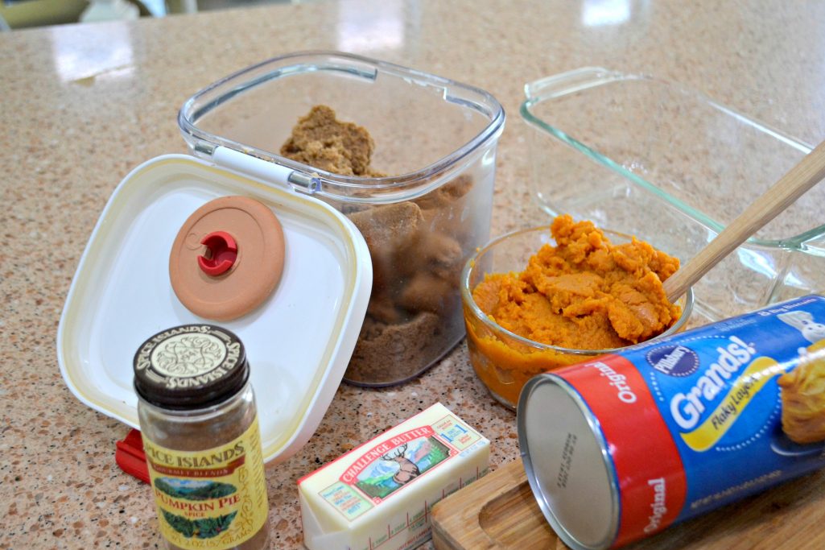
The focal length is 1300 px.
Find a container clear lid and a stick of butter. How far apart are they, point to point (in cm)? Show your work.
Container clear lid: at (269, 332), depth ≈ 58.0 cm
Stick of butter: at (387, 491), depth ≈ 53.5 cm
Gap across the image ≈ 8.6 cm
Depth gap = 58.0 - 53.5 = 4.5 cm
Straight-line distance = √(gap across the image² + depth gap²) = √(8.6² + 4.5²) = 9.7 cm
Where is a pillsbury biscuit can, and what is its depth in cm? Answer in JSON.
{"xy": [699, 419], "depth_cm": 50.3}
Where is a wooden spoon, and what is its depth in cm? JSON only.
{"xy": [787, 189], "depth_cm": 58.0}
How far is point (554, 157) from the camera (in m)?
0.780
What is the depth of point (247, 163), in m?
0.596
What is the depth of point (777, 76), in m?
0.974
